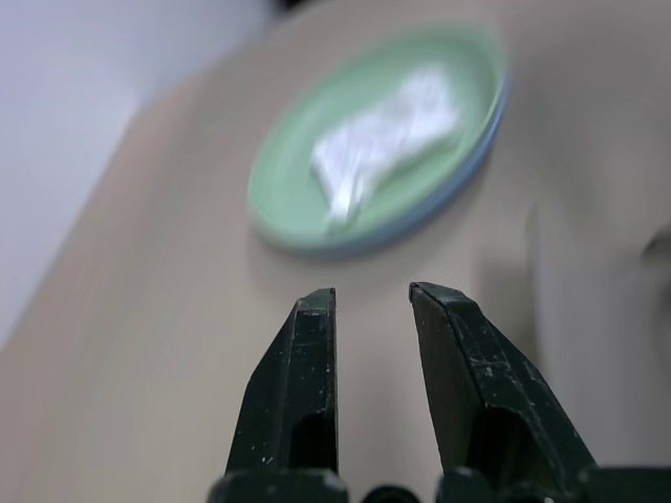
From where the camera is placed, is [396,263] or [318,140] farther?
[318,140]

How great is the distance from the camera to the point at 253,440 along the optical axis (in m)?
0.060

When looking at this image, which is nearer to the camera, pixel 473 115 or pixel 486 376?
pixel 486 376

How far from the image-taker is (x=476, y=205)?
8.58 inches

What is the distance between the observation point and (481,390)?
63mm

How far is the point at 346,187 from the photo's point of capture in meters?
0.254

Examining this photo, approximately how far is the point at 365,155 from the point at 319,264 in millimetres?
72

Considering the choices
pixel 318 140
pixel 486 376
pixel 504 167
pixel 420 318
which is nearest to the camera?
pixel 486 376

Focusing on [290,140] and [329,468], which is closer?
[329,468]

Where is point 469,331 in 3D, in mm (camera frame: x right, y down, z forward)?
(24, 14, 74)

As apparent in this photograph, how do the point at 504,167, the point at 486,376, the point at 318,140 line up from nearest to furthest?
the point at 486,376 → the point at 504,167 → the point at 318,140

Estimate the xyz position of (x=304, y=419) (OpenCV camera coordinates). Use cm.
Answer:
(-0.5, 2.5, 6.2)

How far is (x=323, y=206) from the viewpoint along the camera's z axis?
0.265 m

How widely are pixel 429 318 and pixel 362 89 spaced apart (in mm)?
255

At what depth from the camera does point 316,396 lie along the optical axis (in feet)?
0.208

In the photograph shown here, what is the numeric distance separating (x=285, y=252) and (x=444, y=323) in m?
0.206

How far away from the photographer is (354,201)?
0.246 m

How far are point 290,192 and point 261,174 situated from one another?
0.026 meters

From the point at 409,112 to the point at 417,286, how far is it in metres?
0.179

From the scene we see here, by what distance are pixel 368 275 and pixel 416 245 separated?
0.031 metres

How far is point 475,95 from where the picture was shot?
231 millimetres

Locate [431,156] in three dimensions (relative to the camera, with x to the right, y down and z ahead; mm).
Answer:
(53, -53, 228)

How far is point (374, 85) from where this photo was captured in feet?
0.975
